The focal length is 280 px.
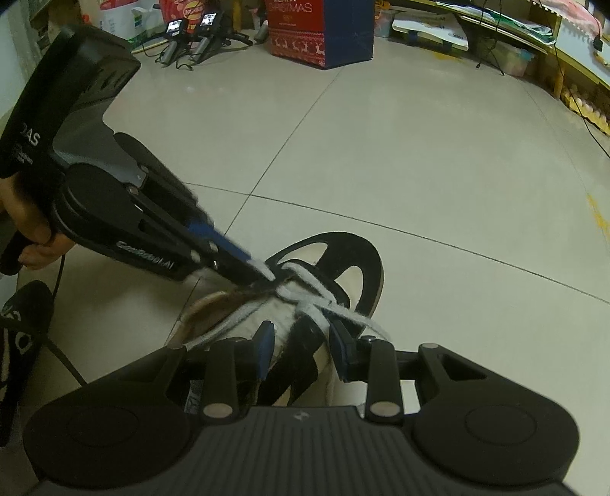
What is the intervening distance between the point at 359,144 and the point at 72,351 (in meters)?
0.457

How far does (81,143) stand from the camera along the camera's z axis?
0.399 ft

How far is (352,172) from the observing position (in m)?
0.345

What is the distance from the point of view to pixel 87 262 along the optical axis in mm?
289

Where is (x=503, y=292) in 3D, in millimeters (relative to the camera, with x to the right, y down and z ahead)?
(216, 36, 246)

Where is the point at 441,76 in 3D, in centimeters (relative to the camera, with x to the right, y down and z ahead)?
(36.4, -47.3, 55.8)

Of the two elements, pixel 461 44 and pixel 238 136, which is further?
pixel 461 44

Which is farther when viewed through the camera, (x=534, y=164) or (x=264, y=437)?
(x=534, y=164)

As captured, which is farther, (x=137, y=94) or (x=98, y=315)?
(x=137, y=94)

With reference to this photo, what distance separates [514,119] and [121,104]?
0.981m

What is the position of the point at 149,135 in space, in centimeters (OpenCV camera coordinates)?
(-28.4, -23.0, 43.9)

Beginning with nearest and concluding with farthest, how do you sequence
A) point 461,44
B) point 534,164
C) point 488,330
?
point 488,330, point 534,164, point 461,44

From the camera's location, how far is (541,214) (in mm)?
302

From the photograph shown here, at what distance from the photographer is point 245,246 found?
11.42 inches

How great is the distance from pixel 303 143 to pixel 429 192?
0.187 meters

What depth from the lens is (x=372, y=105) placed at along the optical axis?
447 mm

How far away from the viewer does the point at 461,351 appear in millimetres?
218

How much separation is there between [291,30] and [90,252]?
0.634 metres

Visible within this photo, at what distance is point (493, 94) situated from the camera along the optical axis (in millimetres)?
526

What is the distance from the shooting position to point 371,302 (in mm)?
206

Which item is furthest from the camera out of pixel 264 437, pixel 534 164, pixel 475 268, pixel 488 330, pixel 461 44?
pixel 461 44

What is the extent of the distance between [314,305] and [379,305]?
0.102m

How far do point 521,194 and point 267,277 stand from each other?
0.393 meters
